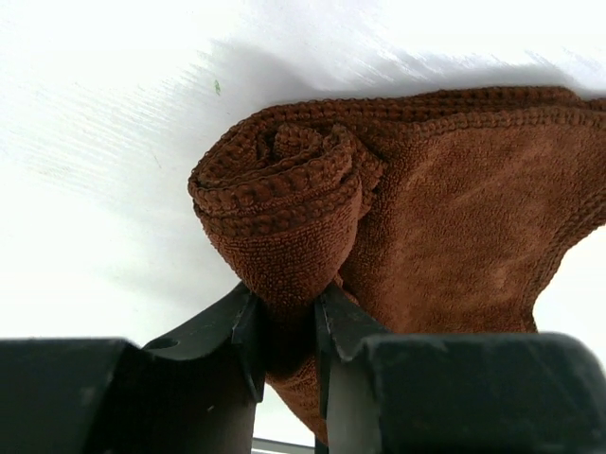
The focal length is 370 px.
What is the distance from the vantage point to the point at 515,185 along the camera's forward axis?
154 millimetres

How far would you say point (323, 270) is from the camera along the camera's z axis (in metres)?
0.108

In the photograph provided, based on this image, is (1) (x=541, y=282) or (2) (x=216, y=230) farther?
(1) (x=541, y=282)

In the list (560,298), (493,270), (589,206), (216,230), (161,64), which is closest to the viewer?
(216,230)

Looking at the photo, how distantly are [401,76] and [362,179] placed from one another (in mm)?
37

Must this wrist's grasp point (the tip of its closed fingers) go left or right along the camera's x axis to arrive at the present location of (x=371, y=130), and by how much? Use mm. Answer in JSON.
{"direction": "right", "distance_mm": 29}

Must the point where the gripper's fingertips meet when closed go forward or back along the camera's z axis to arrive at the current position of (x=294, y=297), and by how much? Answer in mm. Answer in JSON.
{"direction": "back", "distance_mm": 41}

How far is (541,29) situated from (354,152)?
2.73 inches

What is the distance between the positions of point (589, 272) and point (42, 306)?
314 mm

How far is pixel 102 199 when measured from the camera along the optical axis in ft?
0.537

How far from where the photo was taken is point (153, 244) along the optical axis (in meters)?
0.184

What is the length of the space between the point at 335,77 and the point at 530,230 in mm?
116

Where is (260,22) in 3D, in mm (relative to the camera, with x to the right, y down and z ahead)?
(-14, -66, 115)

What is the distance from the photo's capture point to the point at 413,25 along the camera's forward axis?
0.115 metres

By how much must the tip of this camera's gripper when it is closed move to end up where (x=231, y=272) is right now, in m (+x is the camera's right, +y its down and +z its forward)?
(-0.034, 0.006, 0.049)

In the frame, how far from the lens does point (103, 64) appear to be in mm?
124

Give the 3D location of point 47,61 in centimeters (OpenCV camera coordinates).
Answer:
(-8.6, -5.7, 12.3)

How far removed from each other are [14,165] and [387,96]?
15.2cm

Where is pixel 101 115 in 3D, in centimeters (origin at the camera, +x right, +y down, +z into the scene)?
(-7.6, -4.3, 13.6)

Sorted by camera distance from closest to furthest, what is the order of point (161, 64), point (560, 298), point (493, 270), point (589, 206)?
point (161, 64)
point (589, 206)
point (493, 270)
point (560, 298)

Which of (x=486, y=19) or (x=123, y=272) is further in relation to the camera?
(x=123, y=272)

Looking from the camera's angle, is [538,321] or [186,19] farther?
[538,321]

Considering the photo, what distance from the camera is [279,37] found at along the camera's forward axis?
0.118 meters

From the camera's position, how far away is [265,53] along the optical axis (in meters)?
0.121

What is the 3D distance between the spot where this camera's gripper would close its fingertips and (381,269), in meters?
0.044

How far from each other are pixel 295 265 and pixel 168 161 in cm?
8.1

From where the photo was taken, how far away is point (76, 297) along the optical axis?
214 millimetres
